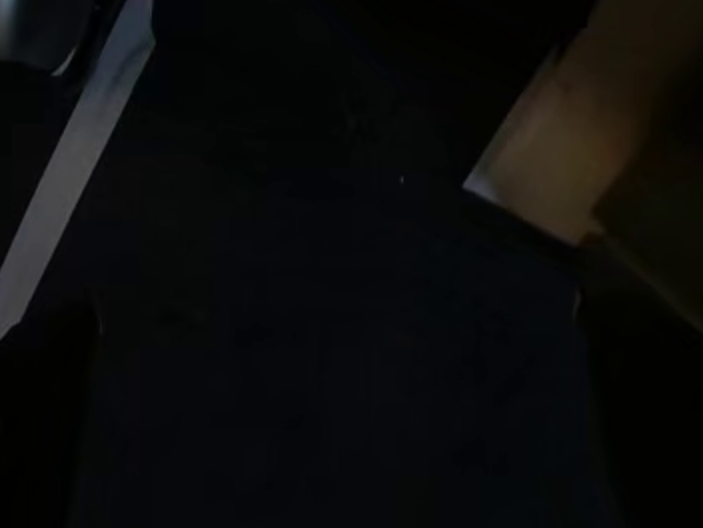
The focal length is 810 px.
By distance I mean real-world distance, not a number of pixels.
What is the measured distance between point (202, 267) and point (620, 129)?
0.350 m

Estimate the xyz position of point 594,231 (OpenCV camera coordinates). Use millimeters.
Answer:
(199, -30, 688)

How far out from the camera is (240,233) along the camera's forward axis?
623 mm

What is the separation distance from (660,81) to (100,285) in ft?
1.535

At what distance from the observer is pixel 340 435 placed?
0.722 meters

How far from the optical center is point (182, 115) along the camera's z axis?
575mm

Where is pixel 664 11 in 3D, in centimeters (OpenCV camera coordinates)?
(23.9, -19.5, 62.4)

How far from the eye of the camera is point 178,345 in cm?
65.3

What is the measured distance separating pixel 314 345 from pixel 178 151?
0.202 metres

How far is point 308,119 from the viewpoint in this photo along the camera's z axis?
0.596 meters

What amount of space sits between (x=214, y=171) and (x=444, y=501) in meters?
0.385

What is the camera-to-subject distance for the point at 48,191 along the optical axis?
1.900 feet

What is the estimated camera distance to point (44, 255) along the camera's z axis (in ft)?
1.958

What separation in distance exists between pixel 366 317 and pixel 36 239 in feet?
0.891

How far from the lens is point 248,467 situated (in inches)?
28.13

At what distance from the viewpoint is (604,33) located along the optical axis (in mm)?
620

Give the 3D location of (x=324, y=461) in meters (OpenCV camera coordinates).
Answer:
(-0.026, 0.171, 0.729)

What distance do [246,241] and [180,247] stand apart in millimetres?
52
